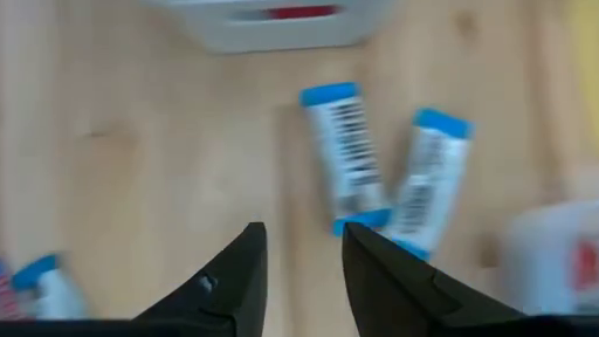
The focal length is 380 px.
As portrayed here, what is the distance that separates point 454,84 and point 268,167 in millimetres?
129

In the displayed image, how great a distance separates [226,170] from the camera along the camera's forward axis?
239 millimetres

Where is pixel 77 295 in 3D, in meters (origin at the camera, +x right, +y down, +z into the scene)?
(-0.139, 0.080, 0.227)

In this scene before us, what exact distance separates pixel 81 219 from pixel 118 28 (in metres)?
0.13

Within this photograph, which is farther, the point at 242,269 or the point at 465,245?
the point at 465,245

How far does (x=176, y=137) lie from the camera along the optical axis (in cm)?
23.9

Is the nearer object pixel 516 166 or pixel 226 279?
pixel 226 279

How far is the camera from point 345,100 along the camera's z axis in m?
0.24

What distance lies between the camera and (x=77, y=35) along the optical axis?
24.1cm

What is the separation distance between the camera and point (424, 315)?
0.06 metres

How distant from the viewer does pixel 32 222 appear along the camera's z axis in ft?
0.76

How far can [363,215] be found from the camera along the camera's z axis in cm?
23.2

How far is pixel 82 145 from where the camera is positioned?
0.24m

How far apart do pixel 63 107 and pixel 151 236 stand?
102 millimetres

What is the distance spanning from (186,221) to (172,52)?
0.359ft

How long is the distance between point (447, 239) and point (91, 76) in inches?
9.81

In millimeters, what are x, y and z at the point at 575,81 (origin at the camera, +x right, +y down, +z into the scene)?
(173, -55, 249)

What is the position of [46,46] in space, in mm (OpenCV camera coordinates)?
(-166, -80, 240)

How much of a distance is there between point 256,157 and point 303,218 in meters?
0.05

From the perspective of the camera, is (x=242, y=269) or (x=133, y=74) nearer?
(x=242, y=269)

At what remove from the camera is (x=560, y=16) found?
25.1 centimetres
